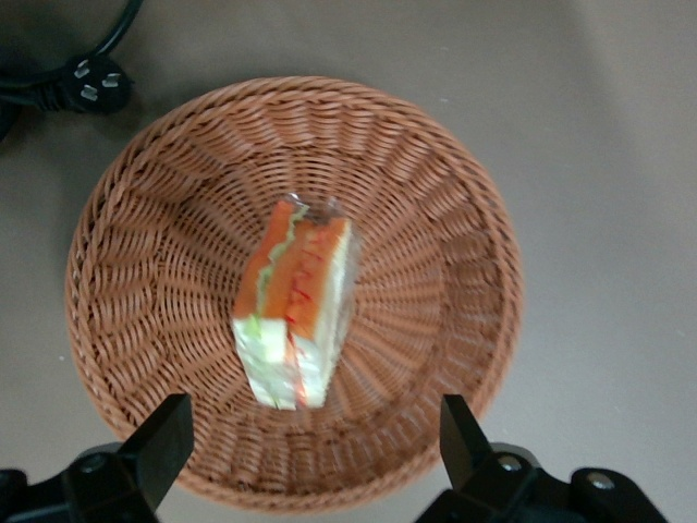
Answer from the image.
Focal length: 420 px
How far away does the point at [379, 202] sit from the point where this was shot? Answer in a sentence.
The distance from the camera to the point at [379, 202] is 30.6 cm.
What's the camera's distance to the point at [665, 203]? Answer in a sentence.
The point at [665, 203] lies at roughly 35.2 cm from the camera.
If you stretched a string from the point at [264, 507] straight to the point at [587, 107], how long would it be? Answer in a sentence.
The distance of the point at [264, 507] from the point at [587, 107] is about 38.3 cm.
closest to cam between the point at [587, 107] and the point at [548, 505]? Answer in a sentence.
Checking the point at [587, 107] against the point at [548, 505], the one with less depth is the point at [548, 505].
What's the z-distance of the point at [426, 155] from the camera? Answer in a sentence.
The range from the camera to the point at [426, 155] is 27.4 cm.
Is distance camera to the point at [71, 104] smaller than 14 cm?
No.
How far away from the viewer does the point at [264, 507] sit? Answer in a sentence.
The distance between the lens and the point at [264, 507] is 29.2 cm.
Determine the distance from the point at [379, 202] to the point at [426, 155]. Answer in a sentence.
The segment joining the point at [379, 202] and the point at [426, 155] has a length of 5.0 cm.
